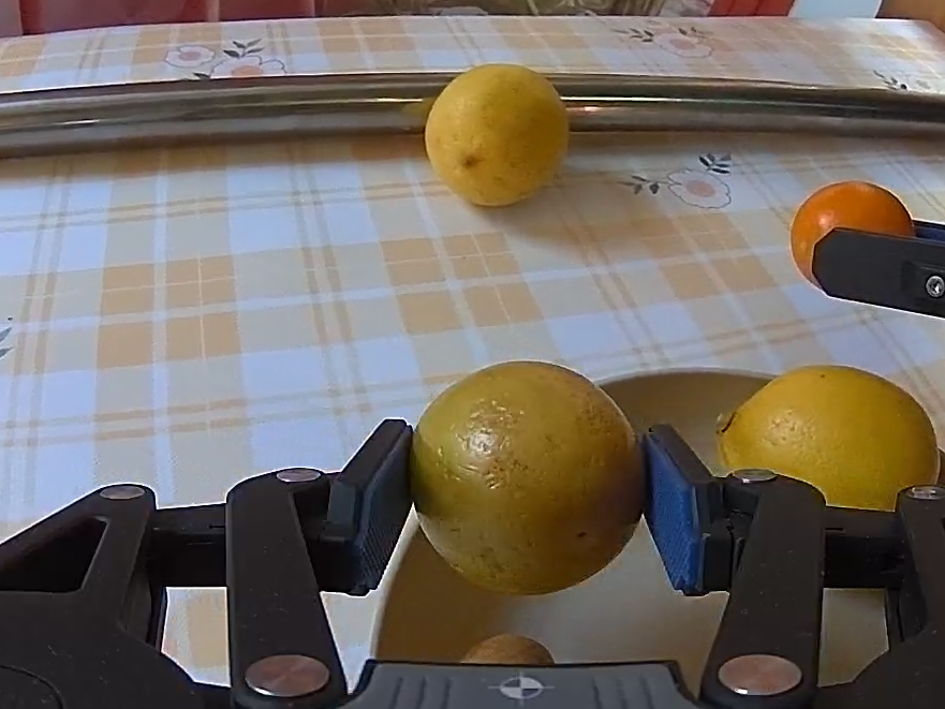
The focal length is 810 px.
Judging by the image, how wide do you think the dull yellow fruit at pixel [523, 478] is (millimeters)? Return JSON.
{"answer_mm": 39}
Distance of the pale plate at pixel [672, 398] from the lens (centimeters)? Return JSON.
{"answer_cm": 23}
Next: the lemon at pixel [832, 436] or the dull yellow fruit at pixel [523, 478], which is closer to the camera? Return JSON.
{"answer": "dull yellow fruit"}
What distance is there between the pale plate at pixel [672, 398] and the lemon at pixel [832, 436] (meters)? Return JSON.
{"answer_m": 0.05}
